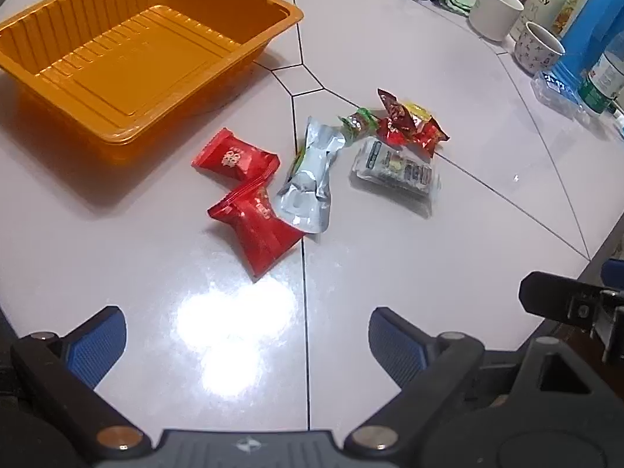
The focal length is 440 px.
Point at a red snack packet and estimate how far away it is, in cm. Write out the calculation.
Location: (263, 236)
Opposite edges: (240, 185), (287, 249)
Apparent size = sqrt((287 - 240)**2 + (249 - 185)**2) = 79 px
Physical size ~ 6.1 cm
Distance = focal length * physical size / apparent size = 440 * 6.1 / 79 = 34.0 cm
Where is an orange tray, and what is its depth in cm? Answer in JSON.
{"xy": [120, 49], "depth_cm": 44.8}
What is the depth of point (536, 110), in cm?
56.4
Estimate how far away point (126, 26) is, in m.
0.473
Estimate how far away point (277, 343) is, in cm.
30.7
